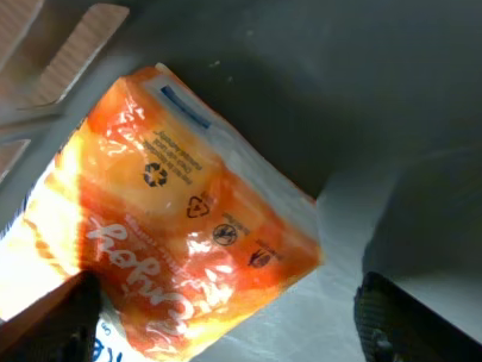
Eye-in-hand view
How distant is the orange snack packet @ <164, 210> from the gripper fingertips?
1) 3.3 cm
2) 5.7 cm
1)

